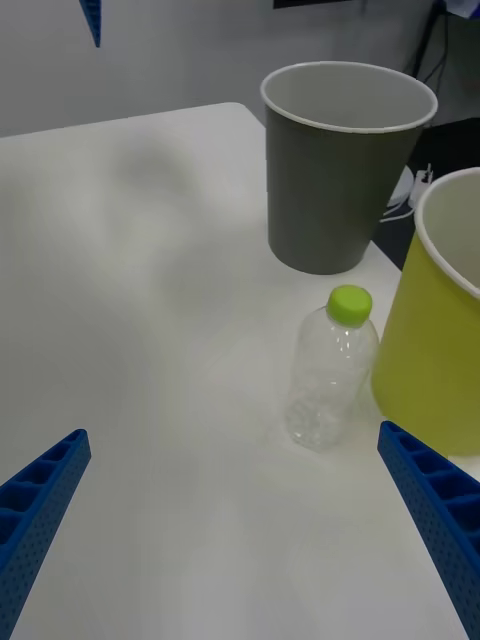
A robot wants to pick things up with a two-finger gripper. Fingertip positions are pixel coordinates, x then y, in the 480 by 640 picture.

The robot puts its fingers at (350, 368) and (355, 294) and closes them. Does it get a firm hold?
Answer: Yes

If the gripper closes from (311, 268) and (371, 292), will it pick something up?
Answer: No

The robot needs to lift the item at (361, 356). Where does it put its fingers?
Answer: [[301, 316], [383, 347]]

